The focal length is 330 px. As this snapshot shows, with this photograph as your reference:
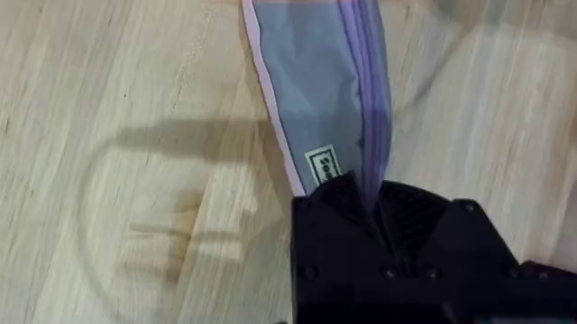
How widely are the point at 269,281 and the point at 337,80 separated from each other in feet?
0.546

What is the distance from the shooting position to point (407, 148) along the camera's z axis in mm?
283

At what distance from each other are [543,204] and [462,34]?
173 millimetres

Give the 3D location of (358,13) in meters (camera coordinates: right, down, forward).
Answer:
(0.040, -0.084, 0.182)

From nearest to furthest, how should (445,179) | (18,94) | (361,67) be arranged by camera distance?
(361,67) < (18,94) < (445,179)

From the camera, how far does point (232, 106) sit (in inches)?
10.29

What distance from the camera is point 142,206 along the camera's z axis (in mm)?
251

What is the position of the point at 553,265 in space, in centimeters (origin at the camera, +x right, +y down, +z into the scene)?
(24.7, 9.3, 30.4)

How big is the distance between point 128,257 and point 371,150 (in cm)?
19.6

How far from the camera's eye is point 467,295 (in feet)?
0.335

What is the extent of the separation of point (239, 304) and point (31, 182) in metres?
0.180

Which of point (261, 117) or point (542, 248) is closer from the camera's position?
point (261, 117)

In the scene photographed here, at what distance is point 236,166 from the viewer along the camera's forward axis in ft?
0.858

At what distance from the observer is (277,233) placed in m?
0.265

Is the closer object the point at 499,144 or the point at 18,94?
the point at 18,94

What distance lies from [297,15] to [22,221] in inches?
9.53

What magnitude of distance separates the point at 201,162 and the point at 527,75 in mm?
302

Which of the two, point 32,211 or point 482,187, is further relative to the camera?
point 482,187

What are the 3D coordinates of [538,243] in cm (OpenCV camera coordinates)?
(23.2, 7.2, 30.1)

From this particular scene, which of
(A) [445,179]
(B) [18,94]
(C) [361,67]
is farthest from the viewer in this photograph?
(A) [445,179]

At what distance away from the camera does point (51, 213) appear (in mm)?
242

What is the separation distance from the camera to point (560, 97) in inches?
12.05

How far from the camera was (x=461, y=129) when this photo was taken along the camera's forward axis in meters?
0.291
